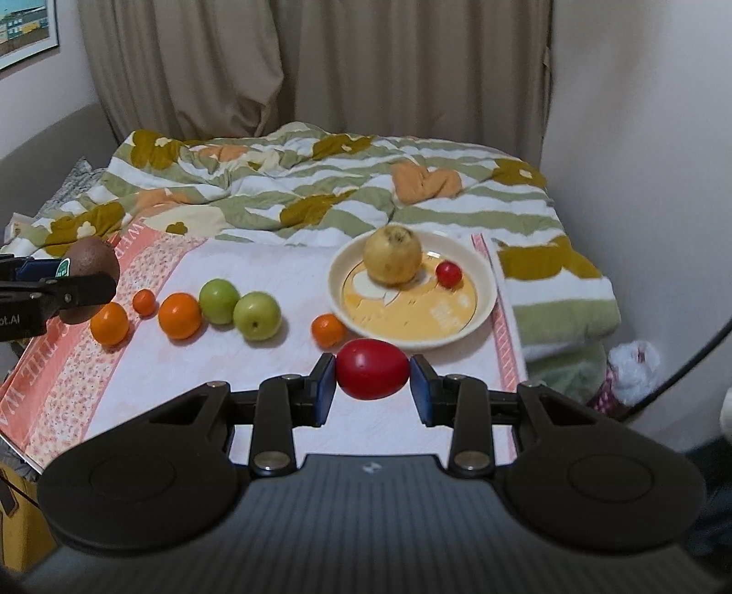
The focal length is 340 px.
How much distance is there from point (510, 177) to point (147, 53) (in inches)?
65.74

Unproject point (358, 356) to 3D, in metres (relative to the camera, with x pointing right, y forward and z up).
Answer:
(-0.004, 0.136, -0.030)

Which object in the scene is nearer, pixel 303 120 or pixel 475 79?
pixel 475 79

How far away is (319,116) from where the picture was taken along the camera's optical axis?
4.597 feet

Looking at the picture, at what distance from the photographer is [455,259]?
445 millimetres

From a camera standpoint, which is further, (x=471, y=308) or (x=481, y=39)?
(x=481, y=39)

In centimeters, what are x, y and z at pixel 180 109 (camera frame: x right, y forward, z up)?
(-87.4, 125.1, 78.9)

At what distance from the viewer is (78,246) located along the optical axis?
15.6 cm

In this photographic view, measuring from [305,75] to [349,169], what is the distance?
57.9 cm

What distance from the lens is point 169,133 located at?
4.504 feet

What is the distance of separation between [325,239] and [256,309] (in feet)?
1.371

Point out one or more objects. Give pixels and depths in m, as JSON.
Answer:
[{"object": "small red cherry tomato", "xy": [448, 273], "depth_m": 0.408}, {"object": "cream plate", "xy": [484, 314], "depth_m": 0.345}, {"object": "pink-bordered cloth", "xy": [228, 364], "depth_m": 0.345}, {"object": "yellowish pear", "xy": [393, 256], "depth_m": 0.389}]

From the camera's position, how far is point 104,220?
2.886 feet

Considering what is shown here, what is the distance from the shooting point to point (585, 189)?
3.042ft

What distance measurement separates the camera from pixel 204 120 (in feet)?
4.288

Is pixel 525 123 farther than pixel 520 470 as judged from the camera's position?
Yes

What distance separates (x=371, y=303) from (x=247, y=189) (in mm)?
767

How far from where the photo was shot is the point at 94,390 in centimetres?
30.2
